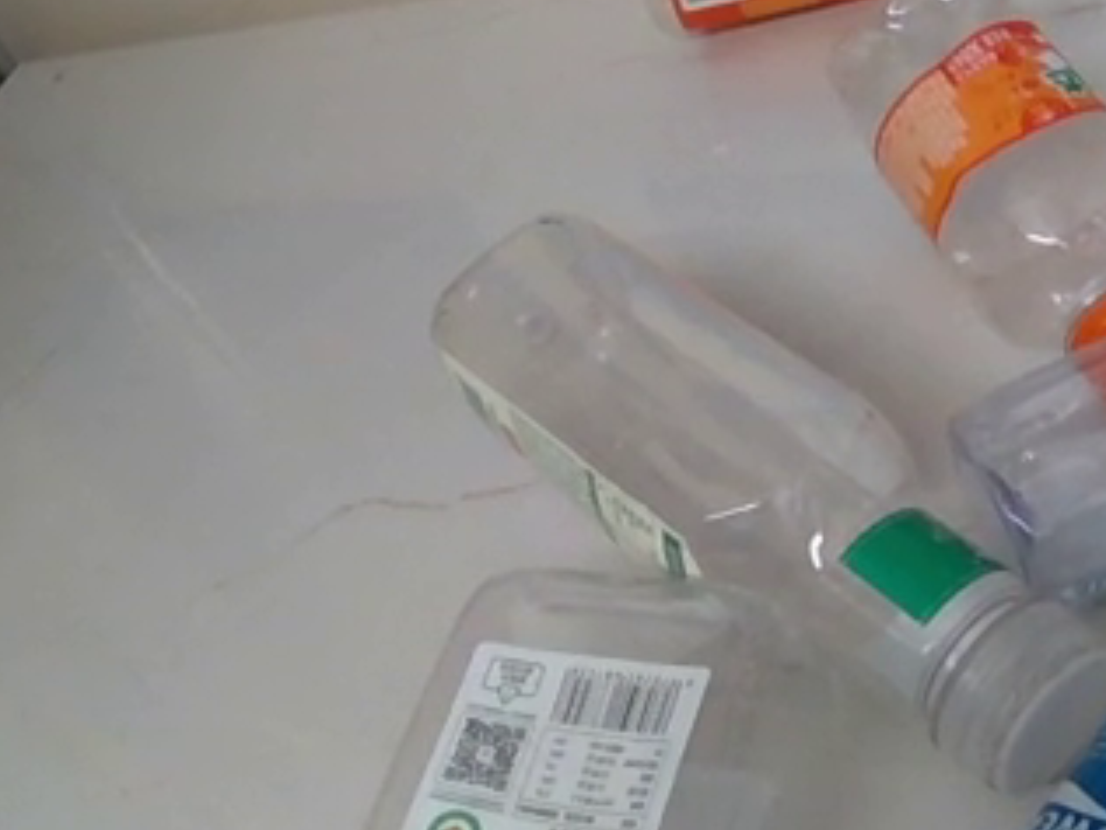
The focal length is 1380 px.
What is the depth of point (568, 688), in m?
0.308
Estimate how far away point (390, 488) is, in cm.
44.9
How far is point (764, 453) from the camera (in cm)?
33.1
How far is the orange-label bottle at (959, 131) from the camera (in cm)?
36.3
